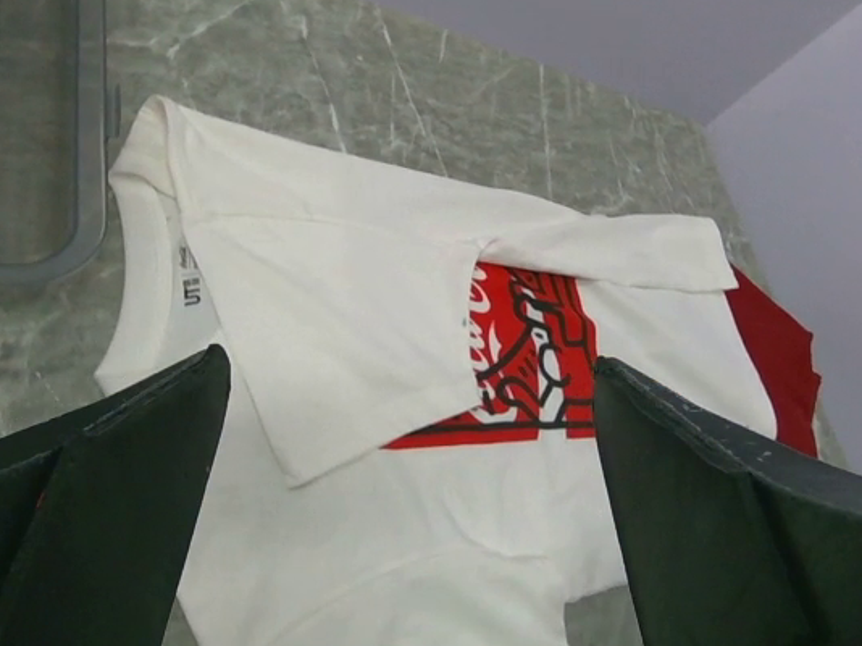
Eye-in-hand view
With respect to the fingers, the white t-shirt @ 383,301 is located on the left.
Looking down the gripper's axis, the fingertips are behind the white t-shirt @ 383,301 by 9.3 in.
